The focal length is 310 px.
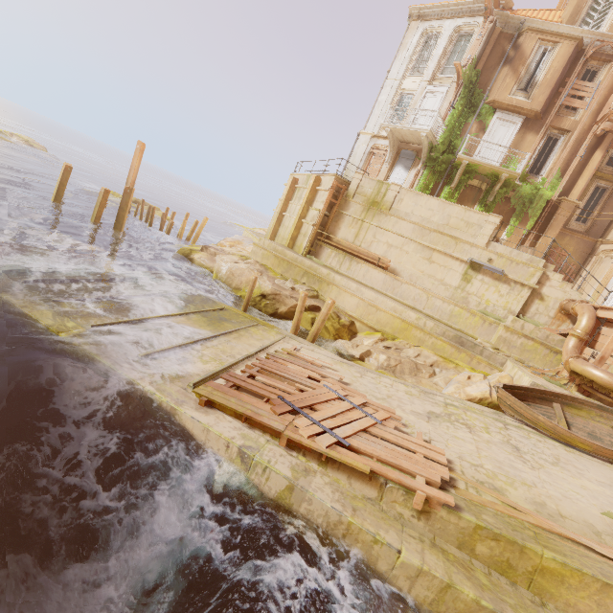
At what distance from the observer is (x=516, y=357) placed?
13539mm

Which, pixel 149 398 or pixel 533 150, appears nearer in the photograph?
pixel 149 398

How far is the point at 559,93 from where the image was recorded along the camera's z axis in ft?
58.8

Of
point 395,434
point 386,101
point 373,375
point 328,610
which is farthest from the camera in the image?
point 386,101

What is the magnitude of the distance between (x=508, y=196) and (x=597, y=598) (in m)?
20.1

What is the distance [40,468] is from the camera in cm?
490

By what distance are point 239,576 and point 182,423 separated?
2.67 m

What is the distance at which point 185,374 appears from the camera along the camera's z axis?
24.2 feet

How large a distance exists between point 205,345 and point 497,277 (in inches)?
532

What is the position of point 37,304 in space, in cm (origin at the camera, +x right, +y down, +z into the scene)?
(-687, -6, 784)

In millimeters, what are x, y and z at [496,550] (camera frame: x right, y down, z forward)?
(3102, 3977, 5000)

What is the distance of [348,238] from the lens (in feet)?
59.5

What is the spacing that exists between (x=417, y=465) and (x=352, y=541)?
179 centimetres

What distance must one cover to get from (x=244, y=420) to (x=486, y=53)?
24.9 metres

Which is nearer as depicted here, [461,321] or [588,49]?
[461,321]

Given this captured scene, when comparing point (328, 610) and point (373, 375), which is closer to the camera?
point (328, 610)

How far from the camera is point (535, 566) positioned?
15.9 feet

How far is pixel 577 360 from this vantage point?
428 inches

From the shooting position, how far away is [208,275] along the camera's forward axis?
1723 centimetres

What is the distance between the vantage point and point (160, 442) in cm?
600

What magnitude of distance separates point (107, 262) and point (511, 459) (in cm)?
1572

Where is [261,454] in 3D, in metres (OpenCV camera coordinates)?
(-0.83, 2.69, 5.57)

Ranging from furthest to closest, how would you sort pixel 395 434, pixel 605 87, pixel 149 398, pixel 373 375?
1. pixel 605 87
2. pixel 373 375
3. pixel 395 434
4. pixel 149 398
